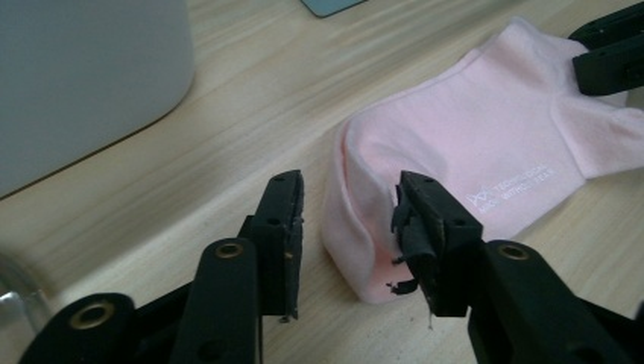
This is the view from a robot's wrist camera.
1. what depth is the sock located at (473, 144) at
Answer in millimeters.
That's 152 mm.
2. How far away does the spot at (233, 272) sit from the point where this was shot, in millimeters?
62 mm.
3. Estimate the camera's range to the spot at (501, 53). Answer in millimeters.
Maybe 170 mm.
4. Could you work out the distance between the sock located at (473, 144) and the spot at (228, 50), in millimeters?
They're about 125 mm apart.
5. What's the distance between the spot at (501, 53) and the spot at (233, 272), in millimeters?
It comes to 175 mm.
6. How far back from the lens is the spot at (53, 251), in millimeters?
It's about 116 mm away.
